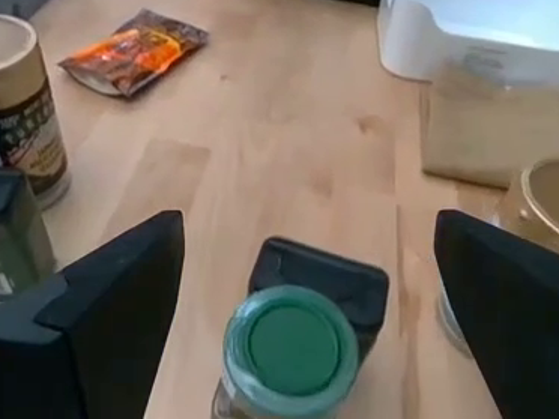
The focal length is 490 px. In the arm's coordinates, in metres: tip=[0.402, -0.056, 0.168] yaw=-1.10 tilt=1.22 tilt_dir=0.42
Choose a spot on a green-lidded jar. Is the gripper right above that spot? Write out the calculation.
Green-lidded jar: at (292, 361)
Spot straight below the gripper: (267, 372)
Offset right in the picture ≈ 0.008 m
Offset up in the picture ≈ 0.004 m
Picture right, in the arm's axes = (cos(yaw), sin(yaw)) = (cos(-1.10), sin(-1.10)) = (0.454, -0.891)
Picture up, in the arm's axes = (-sin(yaw), cos(yaw)) = (0.891, 0.454)
Move = offset right × picture right + offset up × picture up = 0.008 × (0.454, -0.891) + 0.004 × (0.891, 0.454) = (0.007, -0.005) m
Target = tip + move = (0.402, -0.056) + (0.007, -0.005) = (0.409, -0.061) m
Distance to move = √(0.007² + (-0.005)²) = 0.009 m
Lined up (within 0.02 m)? 0.009 < 0.02, so yes
